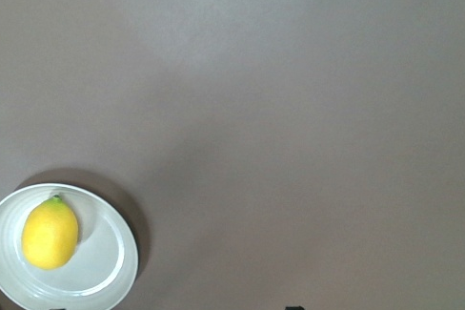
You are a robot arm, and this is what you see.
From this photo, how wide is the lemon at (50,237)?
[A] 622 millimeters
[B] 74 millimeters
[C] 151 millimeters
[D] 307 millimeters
[B] 74 millimeters
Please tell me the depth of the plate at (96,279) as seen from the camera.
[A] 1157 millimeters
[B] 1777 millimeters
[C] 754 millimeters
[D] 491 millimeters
[D] 491 millimeters
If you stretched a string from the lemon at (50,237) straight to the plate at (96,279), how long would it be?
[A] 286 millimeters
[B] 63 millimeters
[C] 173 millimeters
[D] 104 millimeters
[D] 104 millimeters
